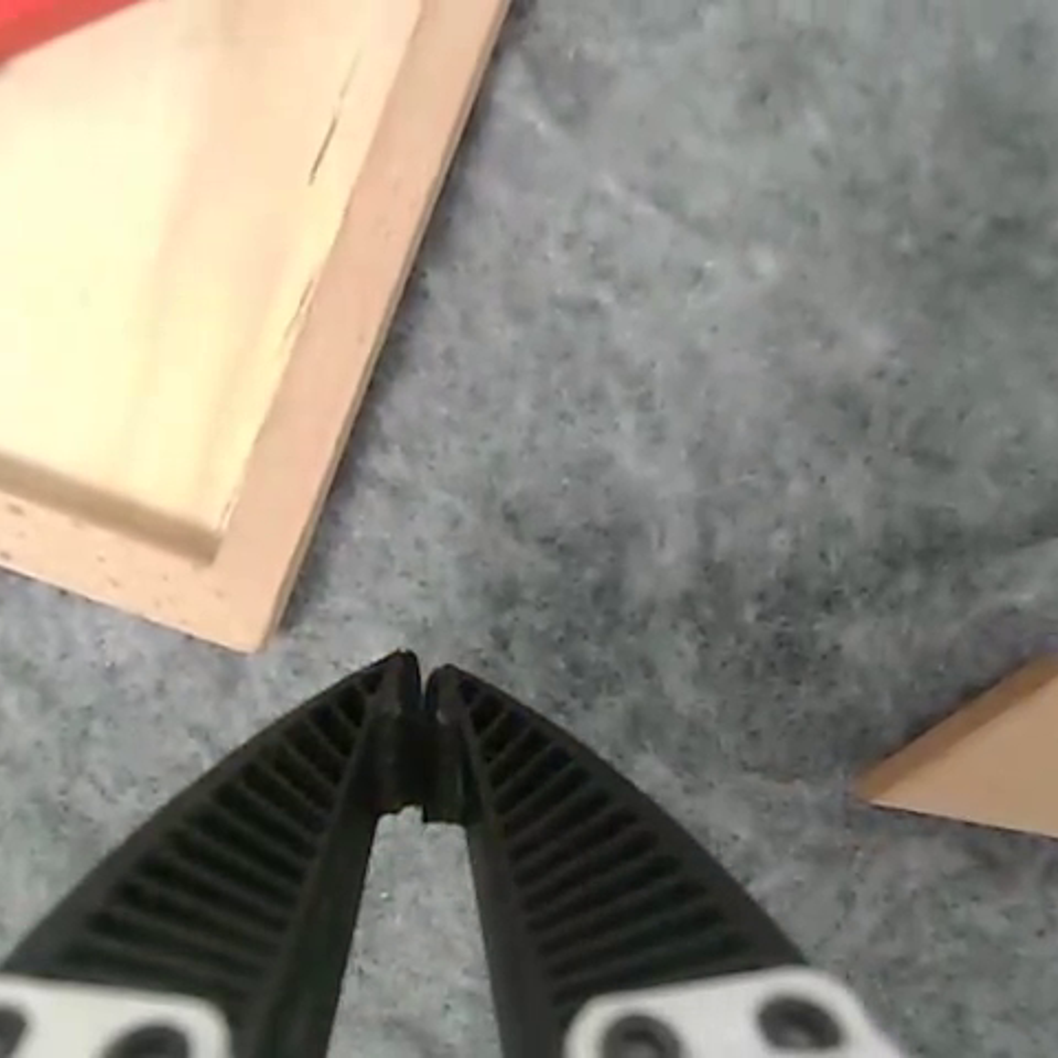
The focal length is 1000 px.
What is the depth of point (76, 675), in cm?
14.0
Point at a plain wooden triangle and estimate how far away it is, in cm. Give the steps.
Pixel: (1026, 759)
Edges: (1016, 830), (1048, 657)
Span in pixels = √((1048 - 1016)² + (830 - 657)²) = 176 px
True span ≈ 2.4 cm
Depth = focal length × true span / span in pixels = 1000 × 2.4 / 176 = 13.6 cm
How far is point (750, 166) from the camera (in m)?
0.140
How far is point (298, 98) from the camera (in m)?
0.135
